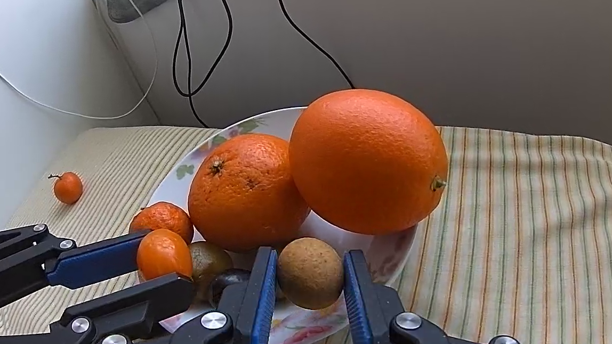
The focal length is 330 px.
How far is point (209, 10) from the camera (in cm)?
38.2
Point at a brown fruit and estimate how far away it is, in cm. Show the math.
Position in the image: (308, 263)
Opposite edges: (310, 238), (310, 309)
Apparent size = 309 - 238 = 71 px
True size ~ 2.6 cm
Depth = focal length * true size / apparent size = 330 * 2.6 / 71 = 12.1 cm
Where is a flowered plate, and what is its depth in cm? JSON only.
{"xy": [296, 328], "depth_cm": 13.6}
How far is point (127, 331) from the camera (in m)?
0.093
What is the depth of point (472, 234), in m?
0.170
